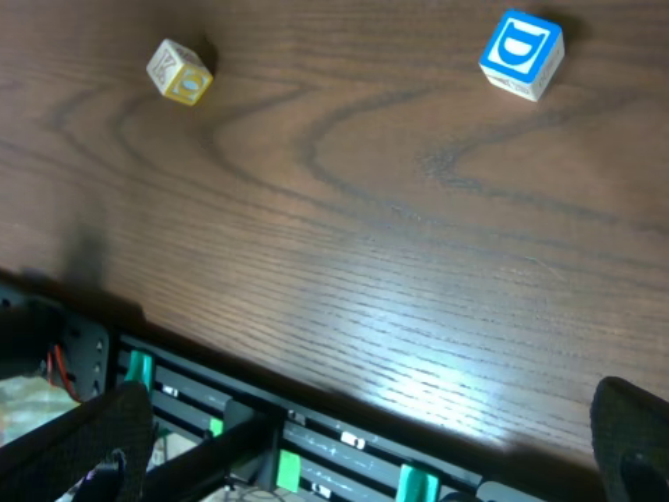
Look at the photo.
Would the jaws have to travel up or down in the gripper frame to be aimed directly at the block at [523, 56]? up
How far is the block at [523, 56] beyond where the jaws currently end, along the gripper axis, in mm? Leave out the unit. 163
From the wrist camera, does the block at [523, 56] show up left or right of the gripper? right
